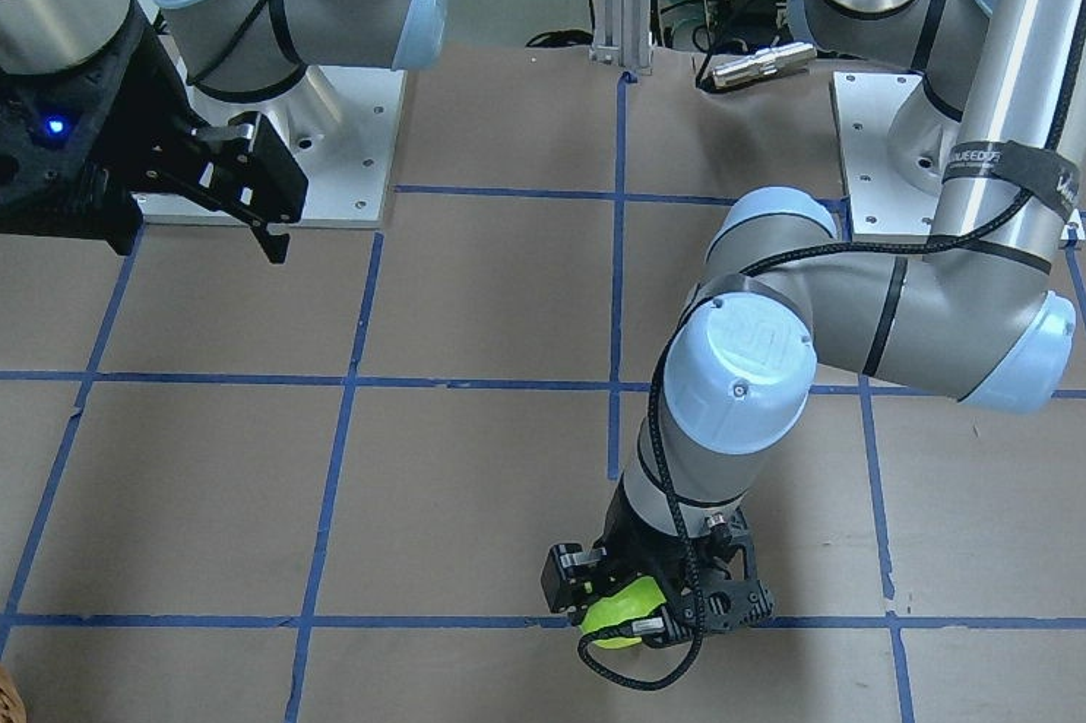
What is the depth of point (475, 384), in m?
0.96
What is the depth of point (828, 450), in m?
0.95
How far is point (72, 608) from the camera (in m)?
0.83
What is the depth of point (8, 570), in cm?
85.1
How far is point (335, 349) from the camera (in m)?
0.98
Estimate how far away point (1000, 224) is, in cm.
57.9
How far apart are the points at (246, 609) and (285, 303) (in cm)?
32.2
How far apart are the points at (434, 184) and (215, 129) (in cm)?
58.0
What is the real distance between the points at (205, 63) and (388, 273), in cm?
24.9
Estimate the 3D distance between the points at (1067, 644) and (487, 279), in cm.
64.7
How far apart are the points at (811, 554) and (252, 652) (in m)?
0.47
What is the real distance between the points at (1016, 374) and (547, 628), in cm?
44.0
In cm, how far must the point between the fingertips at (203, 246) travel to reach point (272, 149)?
11.0
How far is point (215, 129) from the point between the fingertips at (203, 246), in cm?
11.0
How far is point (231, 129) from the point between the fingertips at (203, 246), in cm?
11.5
